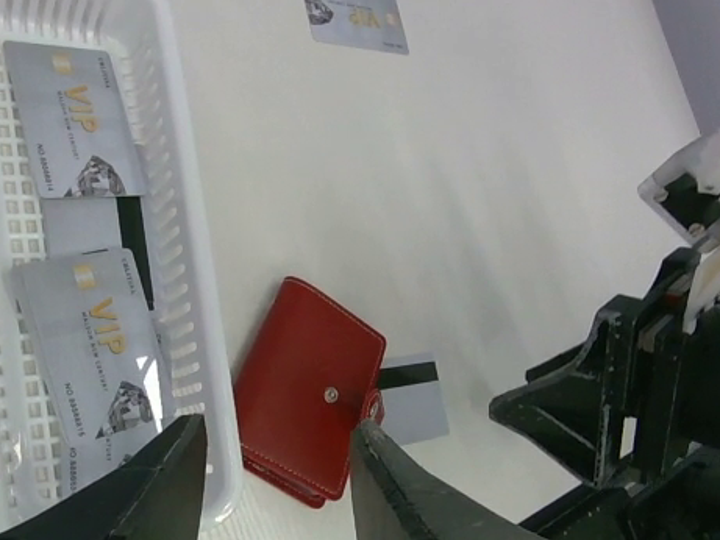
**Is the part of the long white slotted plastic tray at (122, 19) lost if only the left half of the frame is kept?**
no

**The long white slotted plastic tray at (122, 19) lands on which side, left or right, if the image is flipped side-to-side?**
right

